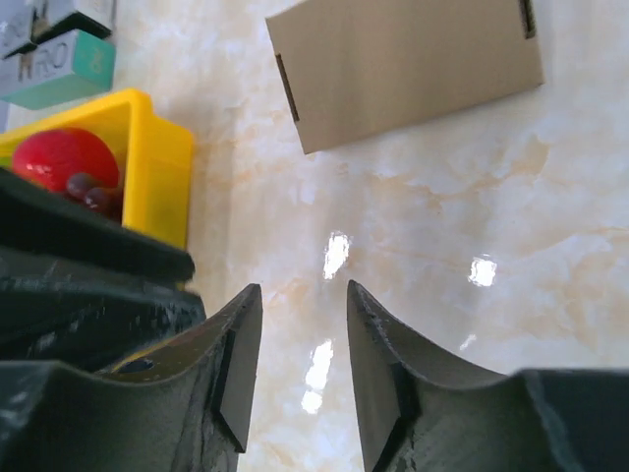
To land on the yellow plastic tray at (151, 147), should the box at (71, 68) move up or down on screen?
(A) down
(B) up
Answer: A
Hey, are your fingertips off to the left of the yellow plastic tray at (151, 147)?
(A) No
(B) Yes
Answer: A
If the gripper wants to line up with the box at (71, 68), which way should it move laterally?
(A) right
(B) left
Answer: B
